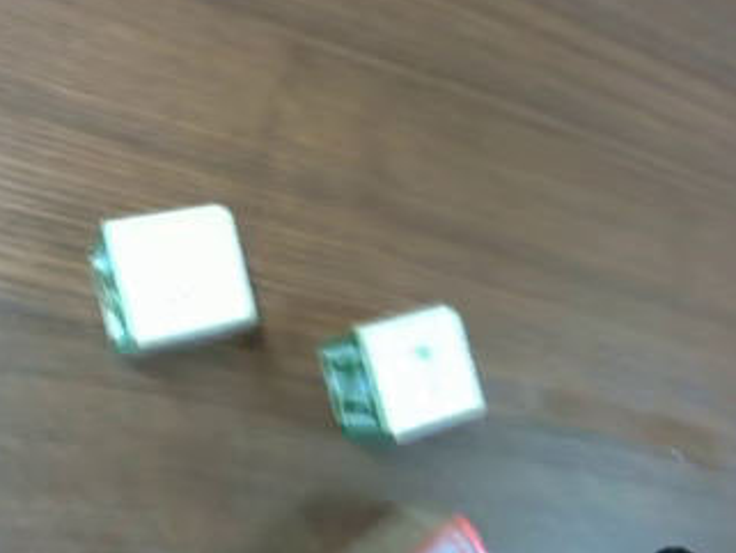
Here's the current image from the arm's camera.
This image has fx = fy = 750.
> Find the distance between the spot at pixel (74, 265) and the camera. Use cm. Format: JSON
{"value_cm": 19.0}
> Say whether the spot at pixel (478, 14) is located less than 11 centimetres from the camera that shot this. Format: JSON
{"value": false}
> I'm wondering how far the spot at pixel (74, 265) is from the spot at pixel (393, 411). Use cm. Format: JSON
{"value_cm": 9.1}
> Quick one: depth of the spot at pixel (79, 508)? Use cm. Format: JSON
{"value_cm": 17.8}
